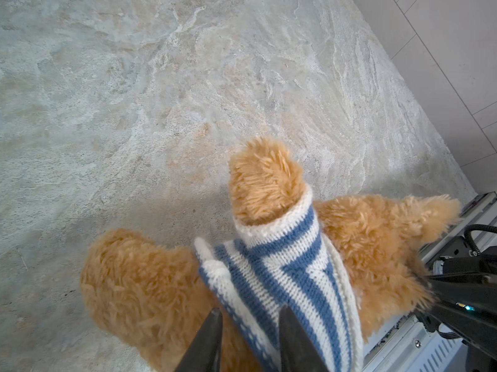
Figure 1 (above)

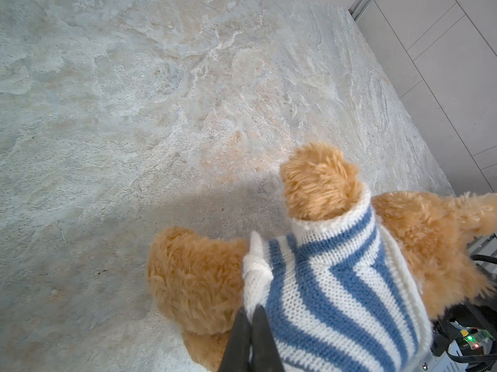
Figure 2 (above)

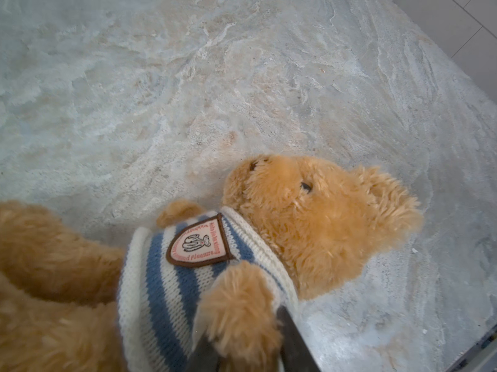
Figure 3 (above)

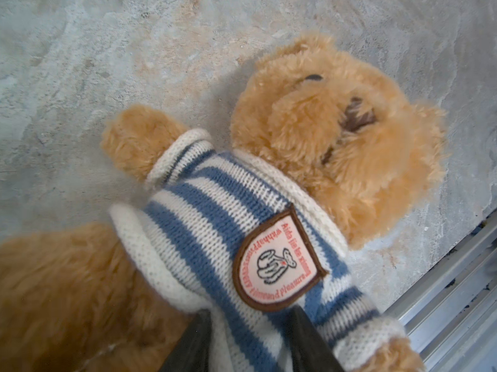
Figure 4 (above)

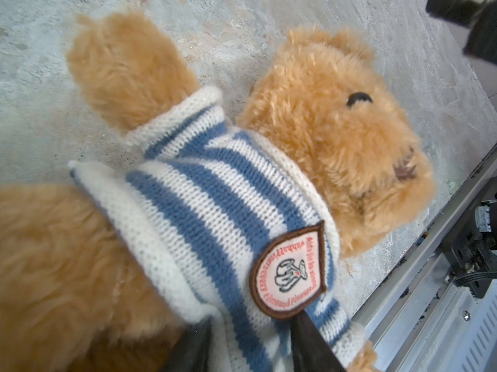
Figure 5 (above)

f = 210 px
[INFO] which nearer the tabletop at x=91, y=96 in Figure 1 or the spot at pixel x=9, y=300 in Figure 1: the spot at pixel x=9, y=300 in Figure 1
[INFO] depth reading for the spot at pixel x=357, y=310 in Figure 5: 7 inches
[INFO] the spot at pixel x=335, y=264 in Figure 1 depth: 4 inches
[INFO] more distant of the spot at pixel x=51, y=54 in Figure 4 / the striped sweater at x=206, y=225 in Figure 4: the spot at pixel x=51, y=54 in Figure 4
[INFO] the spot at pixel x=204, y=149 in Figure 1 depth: 12 inches
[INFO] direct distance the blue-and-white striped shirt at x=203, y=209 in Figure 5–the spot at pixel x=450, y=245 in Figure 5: 12 inches
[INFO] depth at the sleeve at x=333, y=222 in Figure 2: 4 inches
